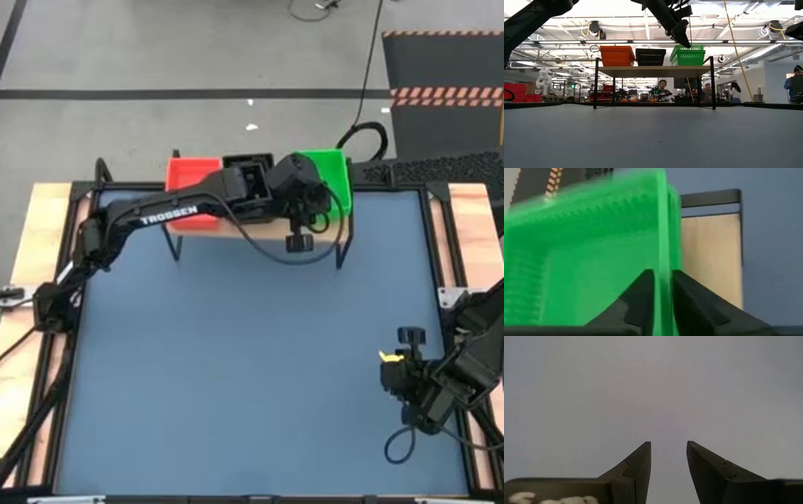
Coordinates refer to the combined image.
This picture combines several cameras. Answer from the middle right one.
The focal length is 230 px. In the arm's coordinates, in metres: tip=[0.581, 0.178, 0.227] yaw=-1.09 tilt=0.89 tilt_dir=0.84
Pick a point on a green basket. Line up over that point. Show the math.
Green basket: at (571, 254)
Where the gripper would land: (720, 328)
Error right in the picture ≈ -0.101 m
Error up in the picture ≈ 0.050 m
Picture right, in the arm's axes = (cos(yaw), sin(yaw)) = (cos(-1.09), sin(-1.09)) = (0.462, -0.887)
Picture up, in the arm's axes = (-sin(yaw), cos(yaw)) = (0.887, 0.462)
Move = error right × picture right + error up × picture up = -0.101 × (0.462, -0.887) + 0.050 × (0.887, 0.462) = (-0.002, 0.113) m
Target = tip + move = (0.581, 0.178) + (-0.002, 0.113) = (0.579, 0.291) m
Distance to move = √((-0.002)² + 0.113²) = 0.113 m
Lined up before the move (within 0.02 m)? 0.113 ≥ 0.02, so no
